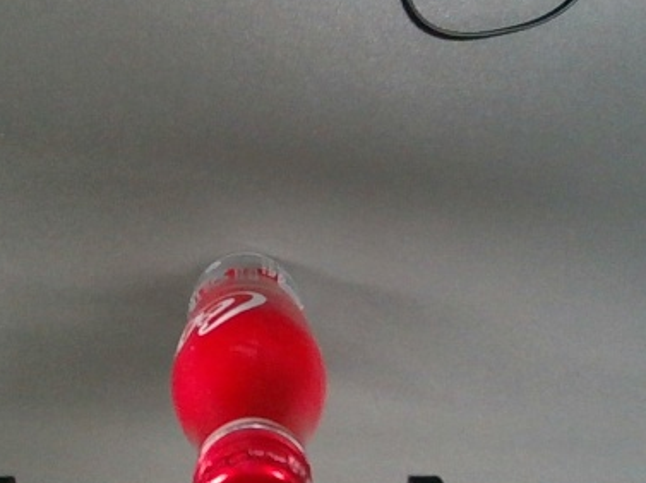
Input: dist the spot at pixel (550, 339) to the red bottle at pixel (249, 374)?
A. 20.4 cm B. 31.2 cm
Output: A. 20.4 cm
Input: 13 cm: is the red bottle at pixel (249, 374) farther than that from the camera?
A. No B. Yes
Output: B. Yes
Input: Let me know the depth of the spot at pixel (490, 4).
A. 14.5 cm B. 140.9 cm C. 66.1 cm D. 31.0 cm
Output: D. 31.0 cm
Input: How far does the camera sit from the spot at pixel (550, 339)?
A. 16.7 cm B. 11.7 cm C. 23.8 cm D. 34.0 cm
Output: D. 34.0 cm
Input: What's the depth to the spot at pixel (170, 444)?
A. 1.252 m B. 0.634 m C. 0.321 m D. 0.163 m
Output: C. 0.321 m
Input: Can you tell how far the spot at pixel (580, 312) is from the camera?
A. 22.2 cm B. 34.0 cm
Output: B. 34.0 cm
